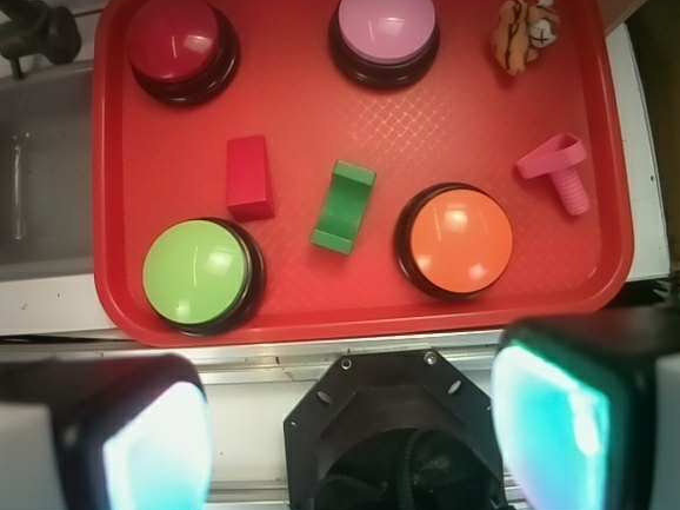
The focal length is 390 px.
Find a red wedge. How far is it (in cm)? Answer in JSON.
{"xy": [250, 174], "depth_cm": 28.9}
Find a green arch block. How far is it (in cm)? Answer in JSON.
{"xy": [344, 207], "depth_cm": 28.8}
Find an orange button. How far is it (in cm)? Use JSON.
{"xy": [457, 234], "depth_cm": 26.7}
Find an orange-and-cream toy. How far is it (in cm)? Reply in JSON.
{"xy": [524, 32], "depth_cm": 29.3}
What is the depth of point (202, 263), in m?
0.257
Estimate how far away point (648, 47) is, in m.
0.315
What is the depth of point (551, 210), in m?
0.305
